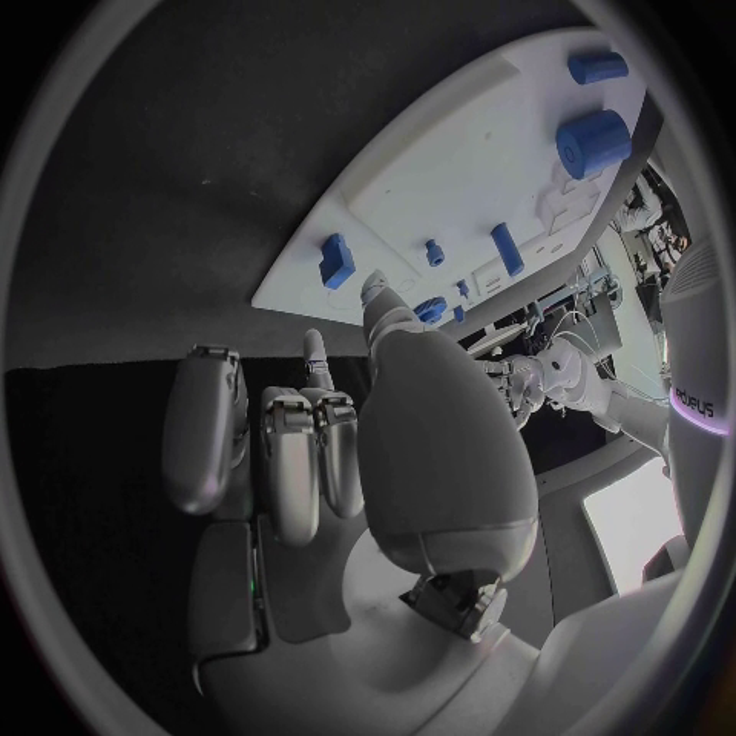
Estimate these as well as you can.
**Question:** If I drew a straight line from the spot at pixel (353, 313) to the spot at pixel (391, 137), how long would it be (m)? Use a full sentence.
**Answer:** The real-world distance between the spot at pixel (353, 313) and the spot at pixel (391, 137) is approximately 0.178 metres.

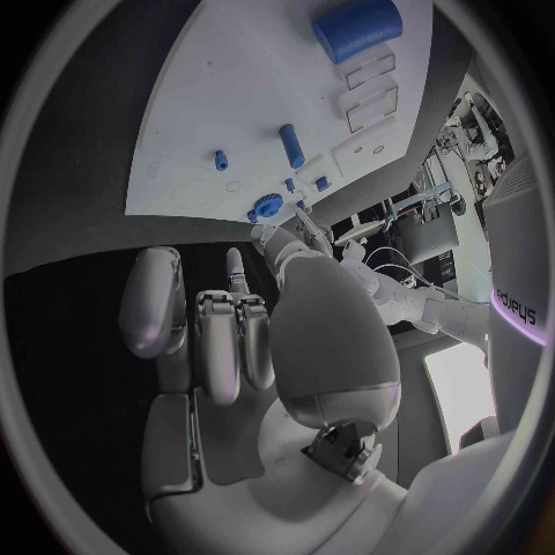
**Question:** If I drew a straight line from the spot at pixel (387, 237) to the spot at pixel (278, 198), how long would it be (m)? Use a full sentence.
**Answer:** The real-world distance between the spot at pixel (387, 237) and the spot at pixel (278, 198) is approximately 2.475 metres.

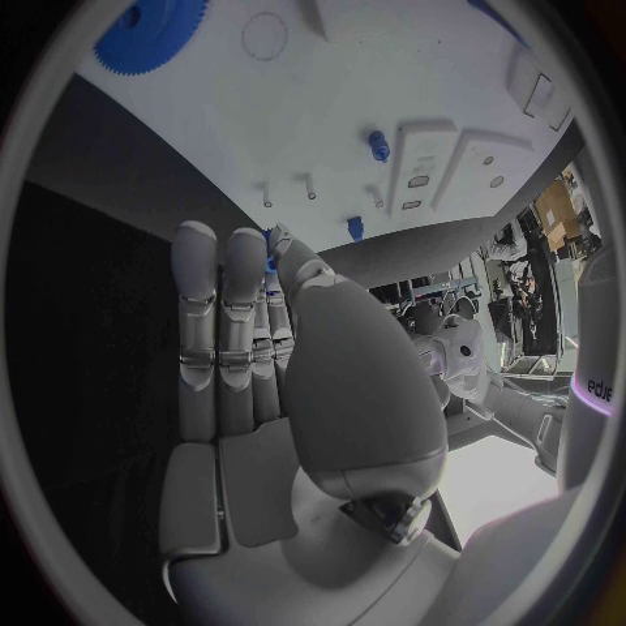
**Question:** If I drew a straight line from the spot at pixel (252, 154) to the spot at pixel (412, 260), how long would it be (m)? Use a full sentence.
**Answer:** The real-world distance between the spot at pixel (252, 154) and the spot at pixel (412, 260) is approximately 0.417 metres.

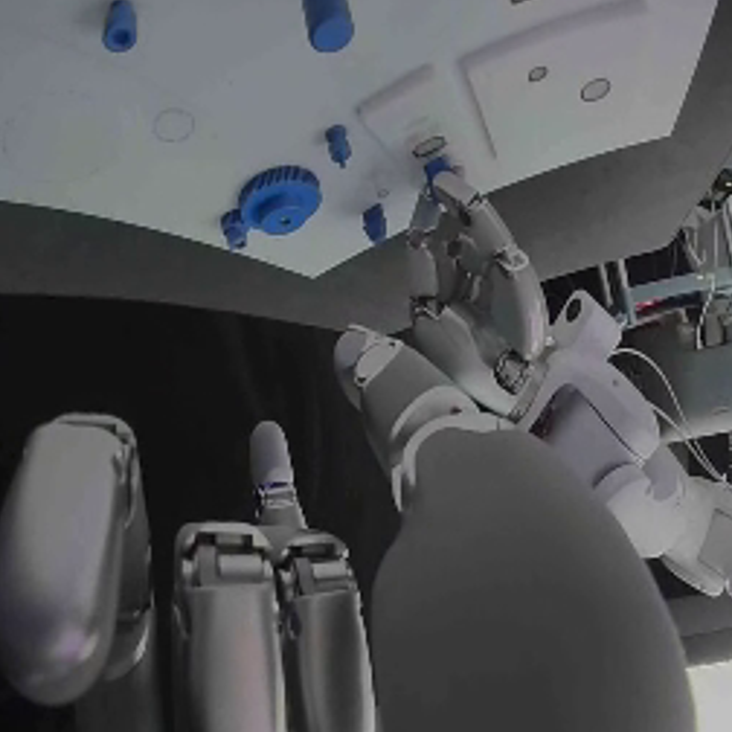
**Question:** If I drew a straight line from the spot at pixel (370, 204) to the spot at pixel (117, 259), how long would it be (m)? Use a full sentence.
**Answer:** The real-world distance between the spot at pixel (370, 204) and the spot at pixel (117, 259) is approximately 0.217 metres.

